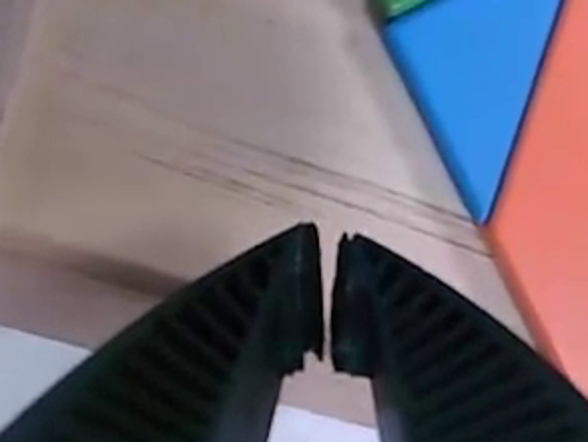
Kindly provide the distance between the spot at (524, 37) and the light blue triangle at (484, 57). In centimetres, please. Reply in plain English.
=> Around 0.7cm.
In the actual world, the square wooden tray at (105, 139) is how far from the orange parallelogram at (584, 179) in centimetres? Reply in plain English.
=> About 7.4cm.
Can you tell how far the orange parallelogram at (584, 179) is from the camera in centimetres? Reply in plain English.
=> 13.5cm or so.
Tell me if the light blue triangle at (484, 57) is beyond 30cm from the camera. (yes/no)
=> No.
